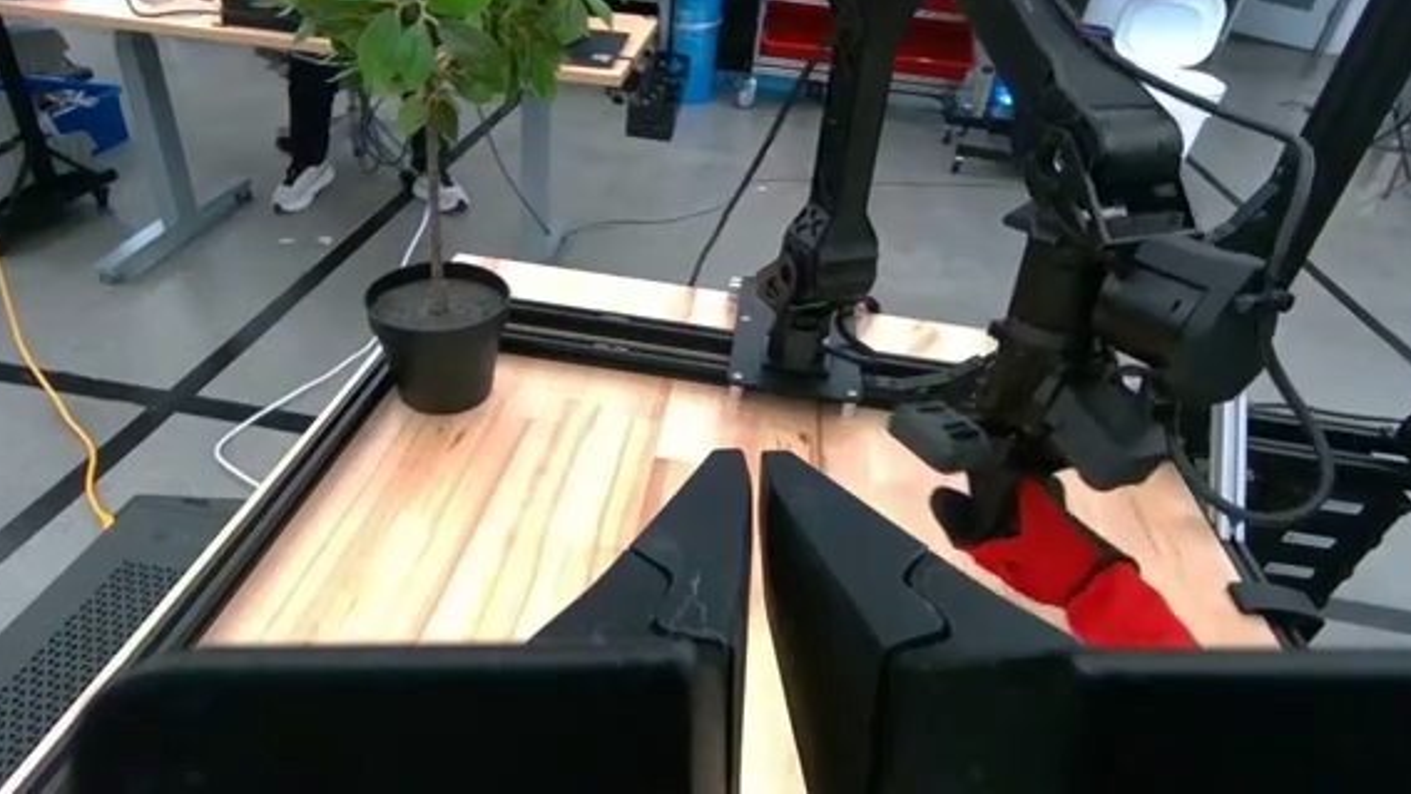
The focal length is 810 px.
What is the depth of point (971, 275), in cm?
299.9
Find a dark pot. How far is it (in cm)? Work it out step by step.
Location: (441, 347)
Edges: (377, 337), (498, 337)
Size in the image = 498 - 377 = 121 px
True size ≈ 9.8 cm
Distance from the camera = focal length × true size / size in the image = 810 × 9.8 / 121 = 65.6 cm
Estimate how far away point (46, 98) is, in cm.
273.2
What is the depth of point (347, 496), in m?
0.613
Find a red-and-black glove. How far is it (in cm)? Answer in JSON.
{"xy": [1056, 561], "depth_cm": 52.2}
